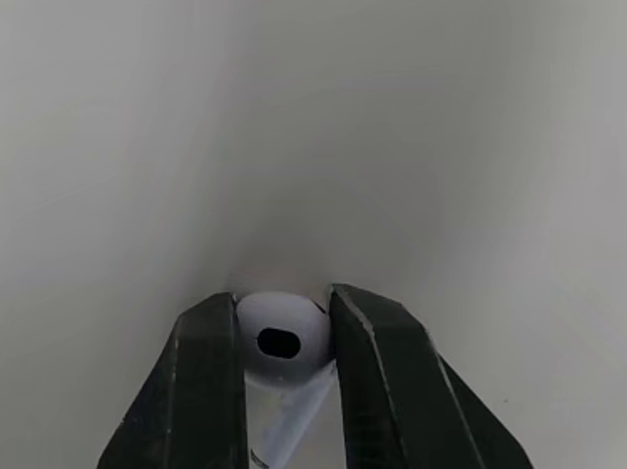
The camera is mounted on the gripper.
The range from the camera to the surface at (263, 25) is 3.3 in.
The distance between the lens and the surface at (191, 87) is 3.3 in.
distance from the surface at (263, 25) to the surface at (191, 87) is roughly 0.5 in
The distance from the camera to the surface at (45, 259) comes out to 3.6 in.
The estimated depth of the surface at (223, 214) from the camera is 3.7 in.
